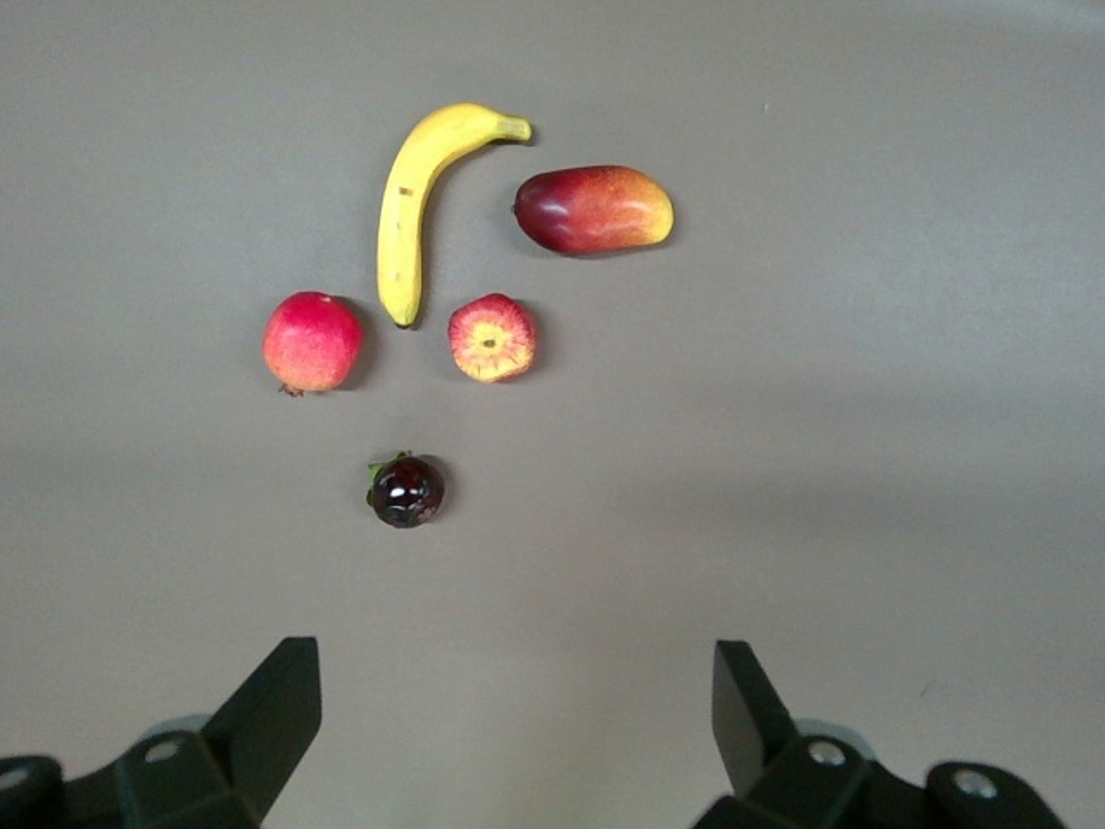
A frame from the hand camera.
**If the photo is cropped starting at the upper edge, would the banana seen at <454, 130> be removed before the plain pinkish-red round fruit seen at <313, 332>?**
Yes.

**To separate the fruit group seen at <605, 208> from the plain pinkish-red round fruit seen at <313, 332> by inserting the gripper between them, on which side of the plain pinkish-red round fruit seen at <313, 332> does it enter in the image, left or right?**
Right.

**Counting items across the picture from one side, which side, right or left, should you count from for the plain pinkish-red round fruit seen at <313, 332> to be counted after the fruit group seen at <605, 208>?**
Right.

